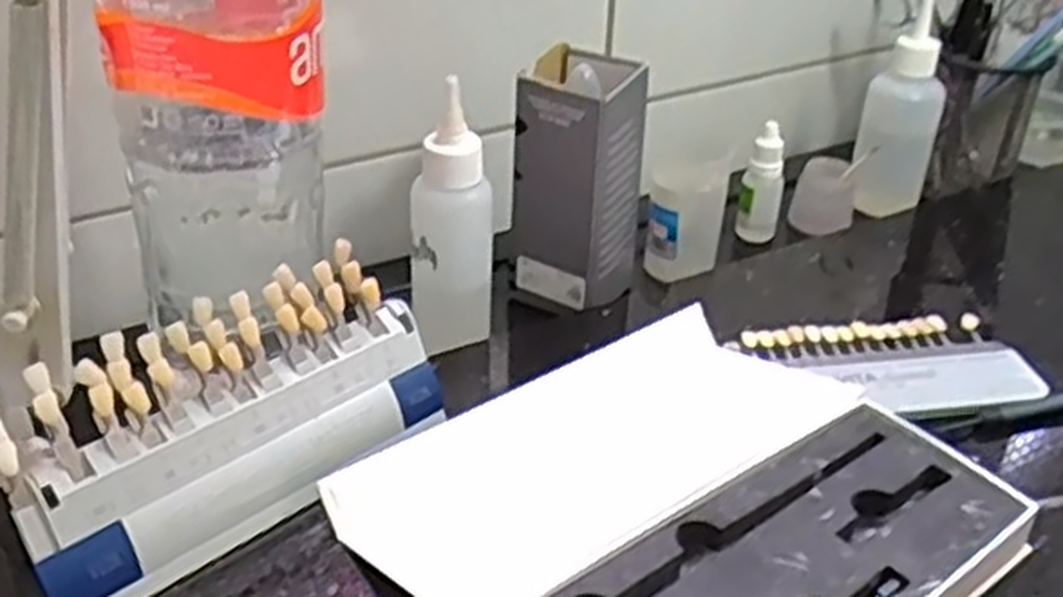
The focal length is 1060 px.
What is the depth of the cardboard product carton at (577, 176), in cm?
57.6
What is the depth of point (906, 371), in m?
0.514
